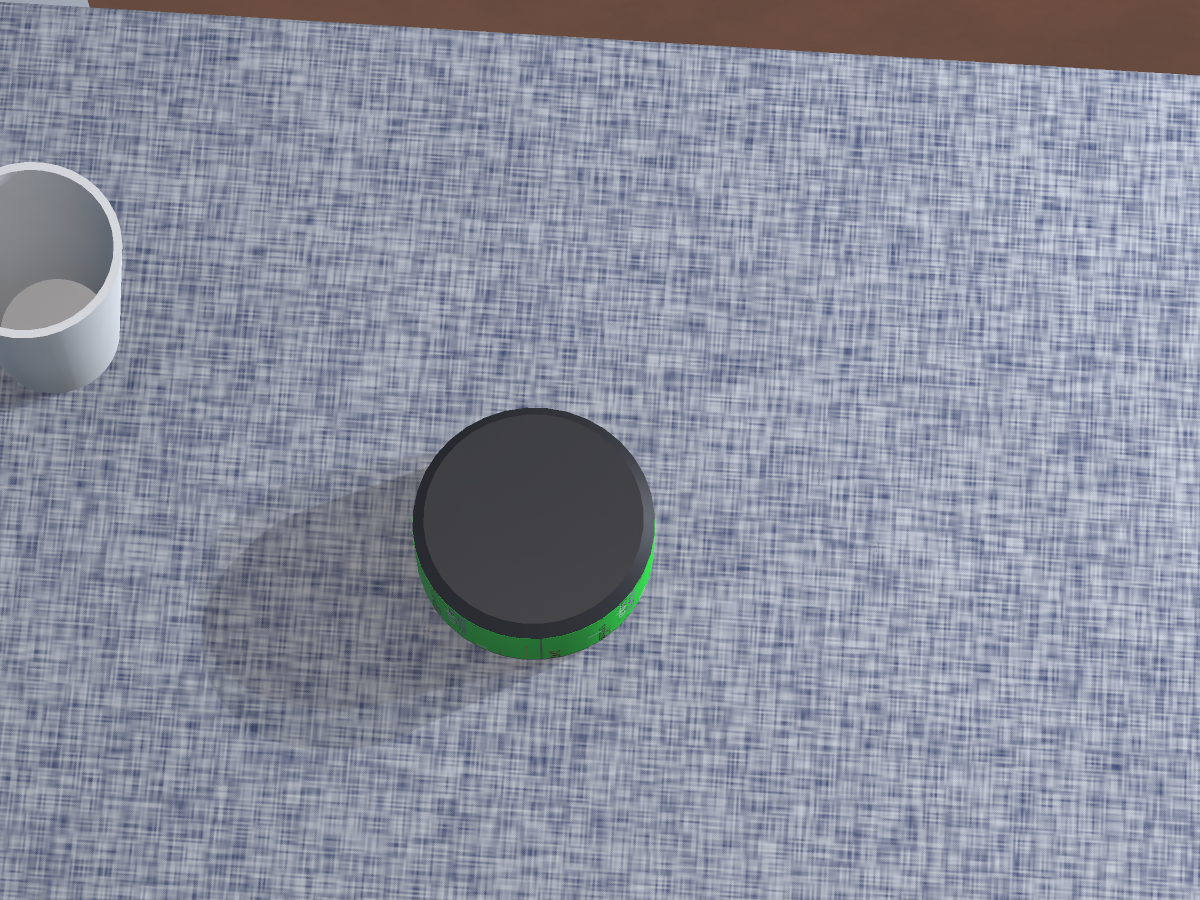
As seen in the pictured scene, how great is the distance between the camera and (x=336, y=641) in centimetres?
146.8

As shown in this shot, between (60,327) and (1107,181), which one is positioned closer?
(60,327)

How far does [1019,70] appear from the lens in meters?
1.540

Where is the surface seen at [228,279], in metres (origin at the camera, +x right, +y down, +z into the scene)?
(-0.136, -0.062, 1.513)

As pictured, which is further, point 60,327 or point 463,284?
point 463,284

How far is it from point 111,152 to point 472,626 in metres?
0.235

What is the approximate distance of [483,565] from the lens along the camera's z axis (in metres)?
1.440

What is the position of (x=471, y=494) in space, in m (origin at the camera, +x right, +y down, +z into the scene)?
(-0.045, 0.016, 1.449)

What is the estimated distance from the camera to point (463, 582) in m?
1.438

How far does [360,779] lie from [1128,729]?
271 millimetres

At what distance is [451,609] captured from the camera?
56.74 inches

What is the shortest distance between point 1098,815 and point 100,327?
1.273 ft

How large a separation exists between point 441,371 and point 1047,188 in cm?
23.3

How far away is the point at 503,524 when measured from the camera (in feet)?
4.742

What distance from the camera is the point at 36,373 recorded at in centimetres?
146.8

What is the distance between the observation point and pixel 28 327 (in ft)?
4.928
